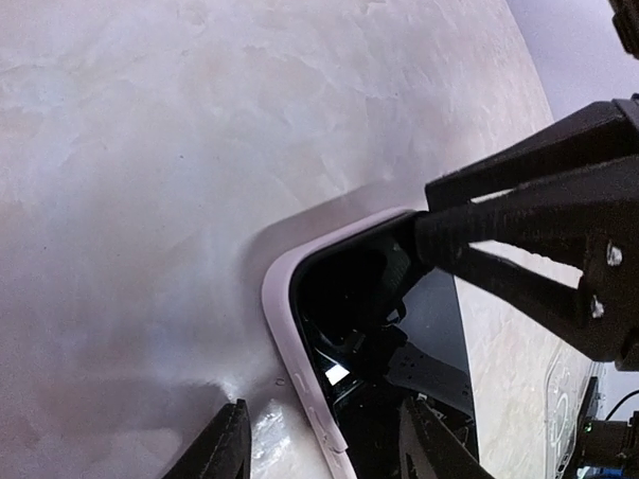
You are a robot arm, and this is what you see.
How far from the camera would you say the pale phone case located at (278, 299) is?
3.9 in
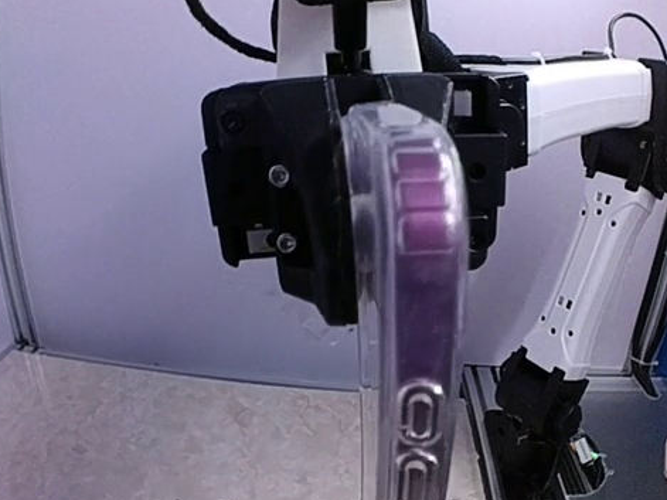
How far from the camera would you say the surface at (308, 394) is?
25.2 in
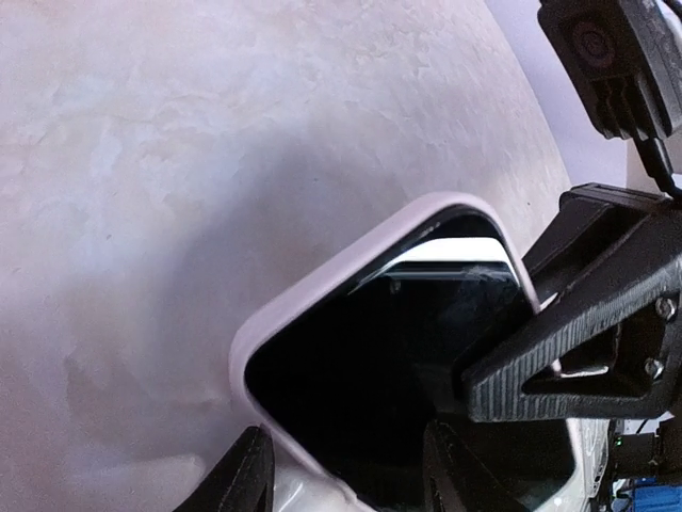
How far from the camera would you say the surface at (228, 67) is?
4.6 in
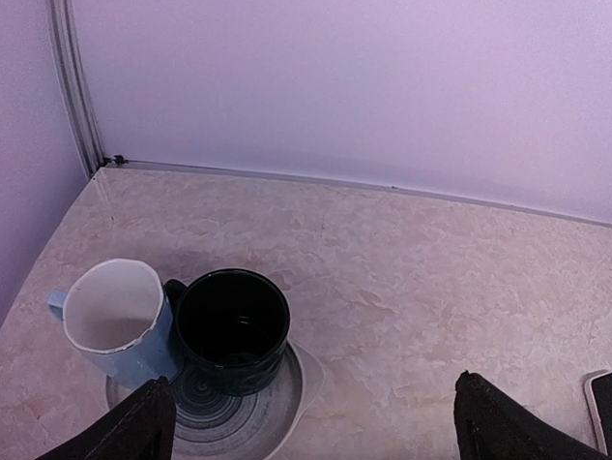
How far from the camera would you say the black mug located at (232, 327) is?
12.2 in
